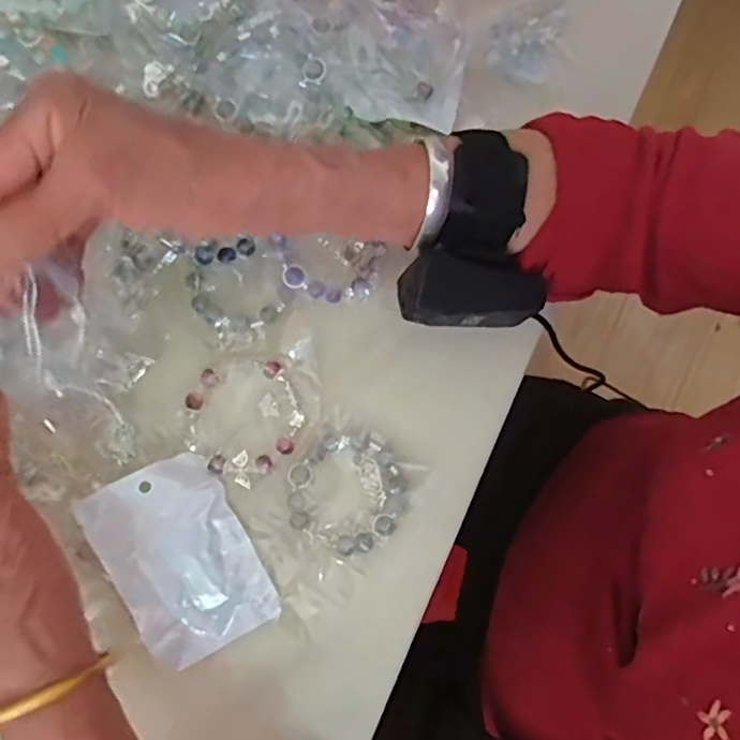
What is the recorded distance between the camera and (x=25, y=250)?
0.820ft

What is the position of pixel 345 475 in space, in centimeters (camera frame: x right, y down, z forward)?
(-1.2, 5.5, 33.3)

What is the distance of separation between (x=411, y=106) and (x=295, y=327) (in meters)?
0.14

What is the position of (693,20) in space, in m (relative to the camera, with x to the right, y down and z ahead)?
(0.693, -0.749, 1.380)

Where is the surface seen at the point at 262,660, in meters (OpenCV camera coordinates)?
(-0.053, 0.144, 0.319)

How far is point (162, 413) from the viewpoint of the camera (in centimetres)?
34.2

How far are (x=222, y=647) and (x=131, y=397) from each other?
0.444ft

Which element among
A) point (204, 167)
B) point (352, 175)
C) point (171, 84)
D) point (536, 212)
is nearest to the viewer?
point (204, 167)

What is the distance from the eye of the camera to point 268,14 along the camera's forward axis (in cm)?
34.0

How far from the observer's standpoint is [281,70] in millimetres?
349

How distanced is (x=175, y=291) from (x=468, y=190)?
6.45 inches

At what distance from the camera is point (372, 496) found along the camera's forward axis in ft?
1.09

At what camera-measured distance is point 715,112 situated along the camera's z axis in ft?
4.92

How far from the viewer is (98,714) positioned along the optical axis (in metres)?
0.23

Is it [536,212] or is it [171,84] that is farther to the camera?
[171,84]

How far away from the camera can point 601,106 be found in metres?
0.38

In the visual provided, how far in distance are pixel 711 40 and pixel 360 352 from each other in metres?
1.48

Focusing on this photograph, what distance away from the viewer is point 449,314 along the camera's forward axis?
306 millimetres

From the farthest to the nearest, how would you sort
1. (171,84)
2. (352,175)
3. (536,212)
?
(171,84)
(536,212)
(352,175)

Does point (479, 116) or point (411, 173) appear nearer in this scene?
point (411, 173)

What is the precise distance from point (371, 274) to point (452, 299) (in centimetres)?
6.5

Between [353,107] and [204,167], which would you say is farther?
[353,107]
